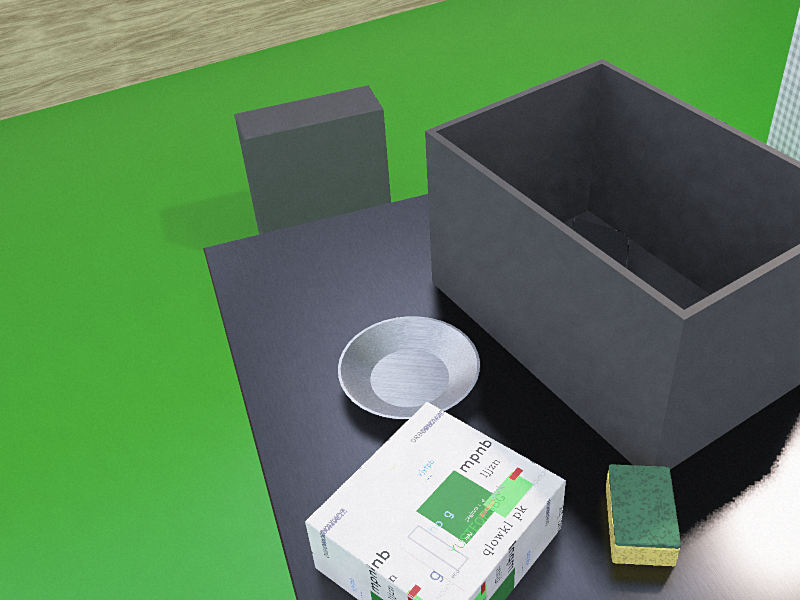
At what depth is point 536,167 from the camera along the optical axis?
1121 mm

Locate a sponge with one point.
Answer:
[642,515]

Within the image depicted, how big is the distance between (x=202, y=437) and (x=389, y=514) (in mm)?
1502

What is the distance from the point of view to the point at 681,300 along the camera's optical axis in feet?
3.561

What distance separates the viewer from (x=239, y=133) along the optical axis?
2467 mm

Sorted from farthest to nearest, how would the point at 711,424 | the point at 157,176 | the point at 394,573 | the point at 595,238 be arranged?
the point at 157,176 → the point at 595,238 → the point at 711,424 → the point at 394,573

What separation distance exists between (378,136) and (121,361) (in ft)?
3.040

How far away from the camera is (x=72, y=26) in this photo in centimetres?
336.3

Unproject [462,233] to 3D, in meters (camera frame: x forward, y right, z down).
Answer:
(1.020, 0.070, -0.075)

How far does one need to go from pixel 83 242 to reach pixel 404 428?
2226 millimetres

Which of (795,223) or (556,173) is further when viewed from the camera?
(556,173)

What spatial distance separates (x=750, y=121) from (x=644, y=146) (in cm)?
227.9

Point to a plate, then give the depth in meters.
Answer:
(408, 366), 1.030 meters

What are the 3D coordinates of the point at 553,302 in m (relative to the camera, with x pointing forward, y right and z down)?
(0.915, 0.155, 0.003)

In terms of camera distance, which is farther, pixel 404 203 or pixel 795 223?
pixel 404 203

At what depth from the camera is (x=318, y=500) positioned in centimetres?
90.5

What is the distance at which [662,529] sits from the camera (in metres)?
0.816

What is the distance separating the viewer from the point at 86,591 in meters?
1.917

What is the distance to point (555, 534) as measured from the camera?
2.811 ft
